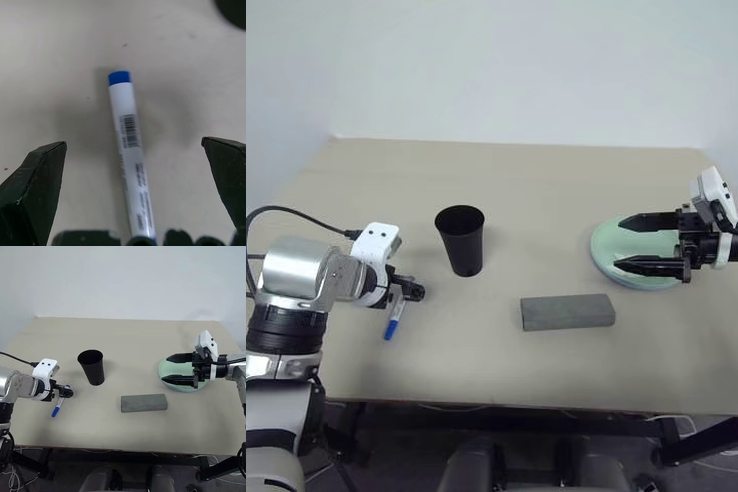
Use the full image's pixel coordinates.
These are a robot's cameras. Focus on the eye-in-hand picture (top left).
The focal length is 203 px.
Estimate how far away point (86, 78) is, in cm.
13.9
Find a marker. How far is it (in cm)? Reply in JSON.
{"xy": [130, 154], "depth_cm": 12.4}
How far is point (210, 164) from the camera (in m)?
0.10
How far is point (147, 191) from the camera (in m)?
0.12
